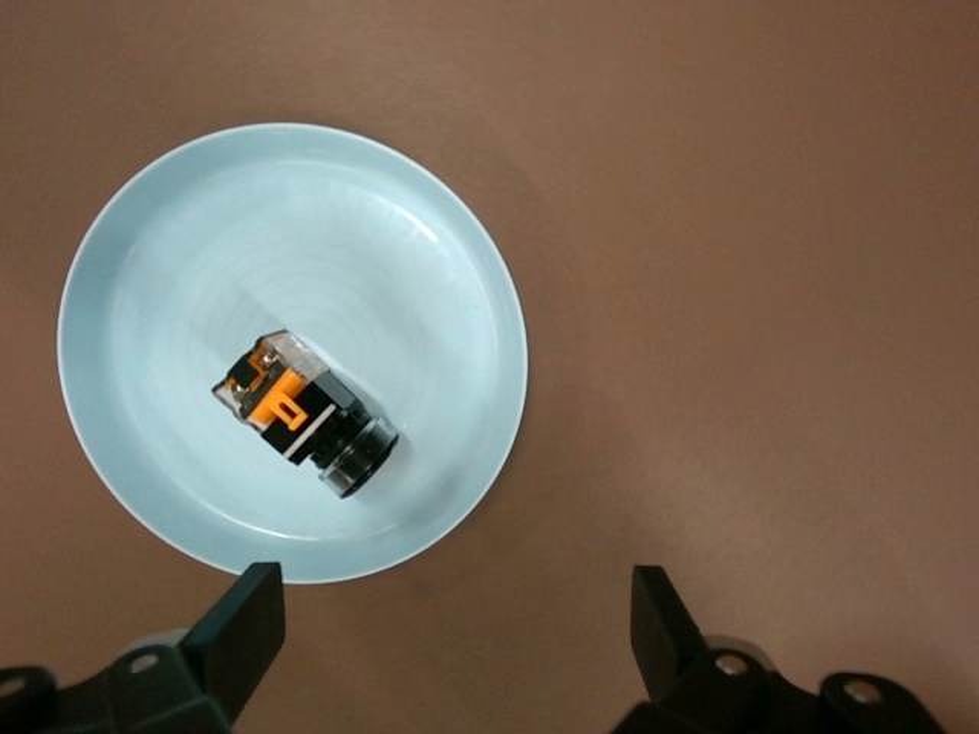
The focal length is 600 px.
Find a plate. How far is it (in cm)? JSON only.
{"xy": [170, 246], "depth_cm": 24.1}
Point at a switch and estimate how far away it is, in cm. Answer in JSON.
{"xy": [299, 410], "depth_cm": 22.1}
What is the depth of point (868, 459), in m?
0.272
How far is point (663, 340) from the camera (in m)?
0.260
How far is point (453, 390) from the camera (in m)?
0.255
